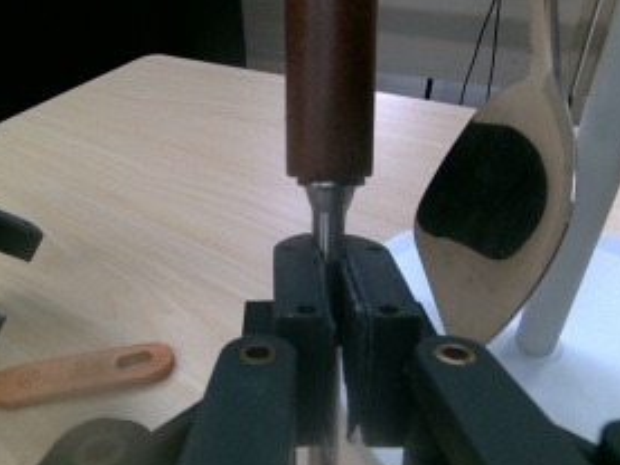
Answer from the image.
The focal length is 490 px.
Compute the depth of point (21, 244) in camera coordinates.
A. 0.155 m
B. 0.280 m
B

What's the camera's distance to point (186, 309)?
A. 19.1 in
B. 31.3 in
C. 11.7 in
C

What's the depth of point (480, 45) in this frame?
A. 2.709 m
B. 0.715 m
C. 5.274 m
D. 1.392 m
D

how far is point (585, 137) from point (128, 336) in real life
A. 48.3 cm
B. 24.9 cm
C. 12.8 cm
B

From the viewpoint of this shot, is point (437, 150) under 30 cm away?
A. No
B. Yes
A

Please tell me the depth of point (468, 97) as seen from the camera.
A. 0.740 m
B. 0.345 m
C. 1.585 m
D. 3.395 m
C

